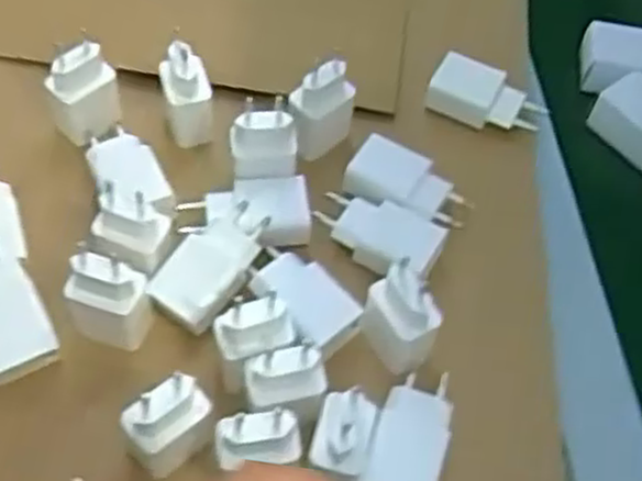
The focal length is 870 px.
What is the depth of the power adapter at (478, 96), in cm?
61.0
